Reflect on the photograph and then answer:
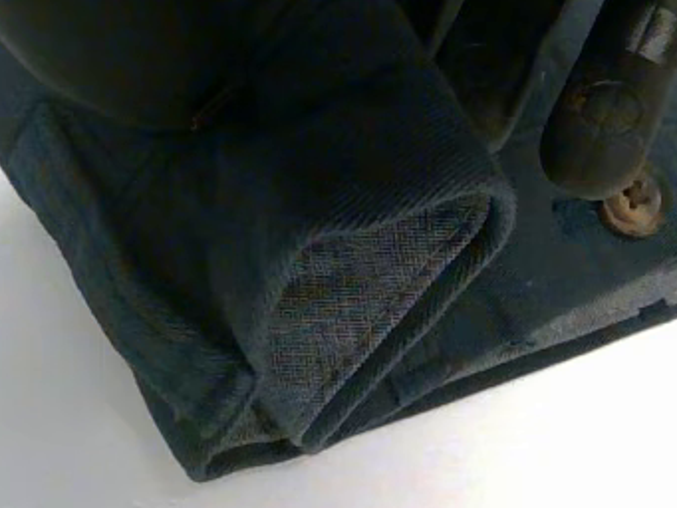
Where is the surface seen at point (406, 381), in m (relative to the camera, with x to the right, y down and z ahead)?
(0.013, 0.024, 0.151)

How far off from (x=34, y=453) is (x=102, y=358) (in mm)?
18

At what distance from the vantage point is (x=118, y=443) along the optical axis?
0.13 meters

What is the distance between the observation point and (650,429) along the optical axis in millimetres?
175

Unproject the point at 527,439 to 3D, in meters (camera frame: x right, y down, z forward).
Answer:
(0.038, 0.037, 0.161)

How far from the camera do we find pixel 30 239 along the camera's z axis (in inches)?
5.30

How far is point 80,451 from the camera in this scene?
0.422 feet

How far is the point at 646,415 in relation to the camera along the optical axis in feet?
0.58

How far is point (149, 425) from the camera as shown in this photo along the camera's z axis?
13.4 cm

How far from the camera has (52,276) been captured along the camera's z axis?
0.441 ft

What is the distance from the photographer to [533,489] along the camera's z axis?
0.519ft

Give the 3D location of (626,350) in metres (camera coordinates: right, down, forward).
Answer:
(0.065, 0.021, 0.178)

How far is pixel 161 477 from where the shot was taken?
132mm
